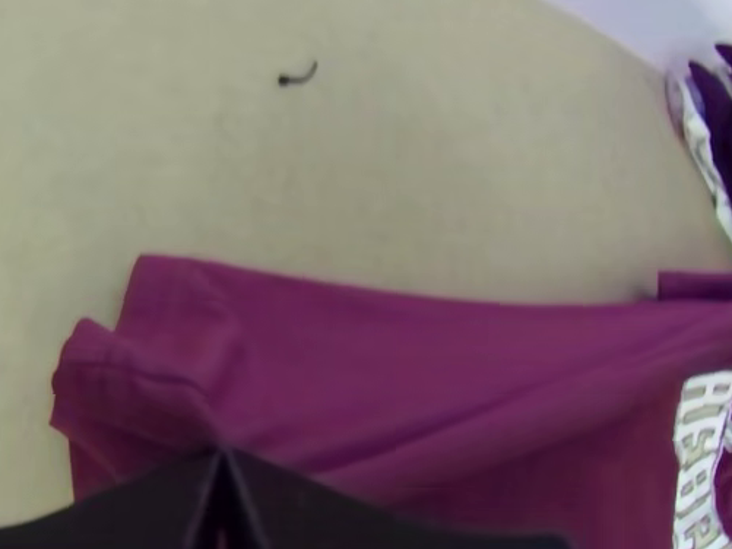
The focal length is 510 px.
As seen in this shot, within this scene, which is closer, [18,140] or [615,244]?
[18,140]

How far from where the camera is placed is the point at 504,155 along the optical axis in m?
0.327

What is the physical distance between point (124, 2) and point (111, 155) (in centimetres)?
10.7

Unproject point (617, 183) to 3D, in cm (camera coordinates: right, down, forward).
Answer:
(22.6, -8.3, 40.1)

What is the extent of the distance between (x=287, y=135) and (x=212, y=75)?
0.051 m

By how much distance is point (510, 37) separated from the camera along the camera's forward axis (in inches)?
15.41

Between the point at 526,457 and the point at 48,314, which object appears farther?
the point at 526,457

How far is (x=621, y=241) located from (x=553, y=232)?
0.315ft

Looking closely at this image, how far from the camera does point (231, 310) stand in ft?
0.651

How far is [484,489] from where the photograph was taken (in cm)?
24.4

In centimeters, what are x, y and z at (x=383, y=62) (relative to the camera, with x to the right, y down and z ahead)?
(1.8, -13.3, 30.0)

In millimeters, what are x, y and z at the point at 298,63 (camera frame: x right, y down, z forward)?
(-32, -120, 268)

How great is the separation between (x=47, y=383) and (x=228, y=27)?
0.212 meters

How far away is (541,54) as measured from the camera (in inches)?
16.06

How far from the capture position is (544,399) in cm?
26.9

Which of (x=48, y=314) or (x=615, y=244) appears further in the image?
(x=615, y=244)

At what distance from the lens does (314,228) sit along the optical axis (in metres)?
0.238

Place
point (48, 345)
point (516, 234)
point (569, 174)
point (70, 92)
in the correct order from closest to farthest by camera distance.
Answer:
1. point (48, 345)
2. point (70, 92)
3. point (516, 234)
4. point (569, 174)

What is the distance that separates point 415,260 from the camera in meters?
0.261

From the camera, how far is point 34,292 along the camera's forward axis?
6.65 inches

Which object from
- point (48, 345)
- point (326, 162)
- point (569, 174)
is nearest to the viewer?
point (48, 345)

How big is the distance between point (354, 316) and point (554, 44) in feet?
1.226

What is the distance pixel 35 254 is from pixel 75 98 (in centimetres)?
8.3
